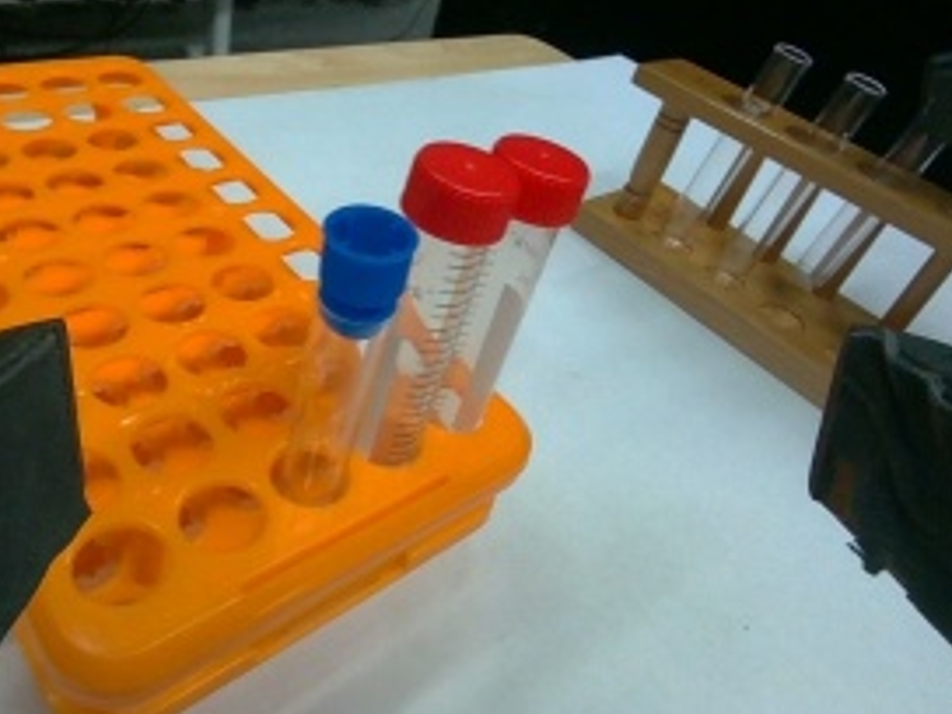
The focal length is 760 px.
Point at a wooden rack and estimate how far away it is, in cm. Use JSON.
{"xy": [785, 320], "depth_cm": 32.8}
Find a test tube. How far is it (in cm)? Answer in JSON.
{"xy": [365, 232], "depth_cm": 13.0}
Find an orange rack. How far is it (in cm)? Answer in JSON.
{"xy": [43, 194], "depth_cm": 23.5}
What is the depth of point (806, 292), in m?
0.346
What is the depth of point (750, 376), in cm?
31.5
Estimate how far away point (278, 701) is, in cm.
18.0
